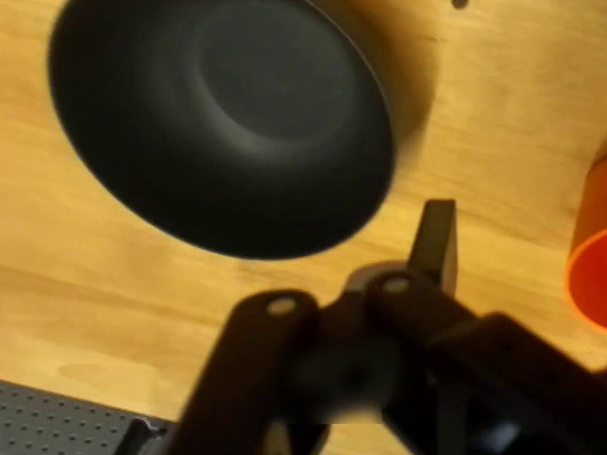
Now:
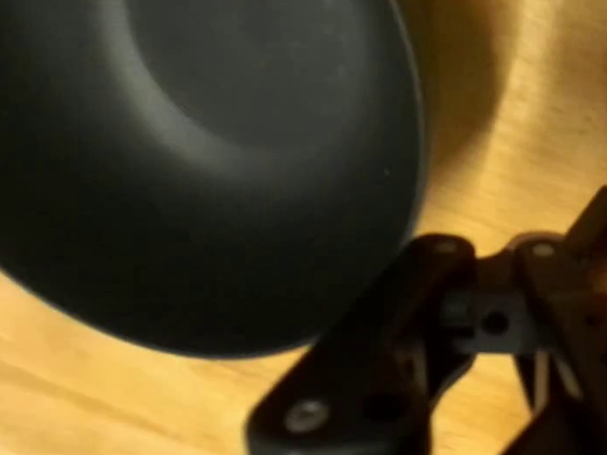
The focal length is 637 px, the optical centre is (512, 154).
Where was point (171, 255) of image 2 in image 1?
[245, 209]
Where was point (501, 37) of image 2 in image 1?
[430, 71]
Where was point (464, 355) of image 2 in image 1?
on the gripper
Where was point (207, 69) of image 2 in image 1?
[252, 96]
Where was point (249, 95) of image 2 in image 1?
[280, 110]
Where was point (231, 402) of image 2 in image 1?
hidden
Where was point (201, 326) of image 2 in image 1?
[275, 246]
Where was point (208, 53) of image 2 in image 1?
[253, 87]
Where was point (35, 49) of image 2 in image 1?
[151, 95]
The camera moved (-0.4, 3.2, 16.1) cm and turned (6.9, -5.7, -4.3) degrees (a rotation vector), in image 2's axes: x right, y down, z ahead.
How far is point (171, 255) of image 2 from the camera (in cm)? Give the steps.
In image 1: (245, 209)
Lens distortion: small
Without the rotation = (245, 209) rotated by (-6.9, 5.7, 4.3) degrees = (307, 266)
Disparity in x = 307 - 171 = 136 px
Pixels from centre = 307 - 512 = -205 px
Depth = (focal length * move right - pixels from centre * move ahead) / disparity = (637 * (-0.4) - (-205) * 16.1) / 136 = (-254.8 - (-3300.5)) / 136 = 3045.7 / 136 = 22.4 cm
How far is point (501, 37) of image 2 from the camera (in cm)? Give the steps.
In image 1: (430, 71)
Lens distortion: small
Without the rotation = (430, 71) rotated by (-6.9, 5.7, 4.3) degrees = (498, 145)
Disparity in y = 145 - 37 = 108 px
Pixels from centre = 145 - 154 = -9 px
Depth = (focal length * move down - pixels from centre * move ahead) / disparity = (637 * 3.2 - (-9) * 16.1) / 108 = (2038.4 - (-144.9)) / 108 = 2183.3 / 108 = 20.2 cm
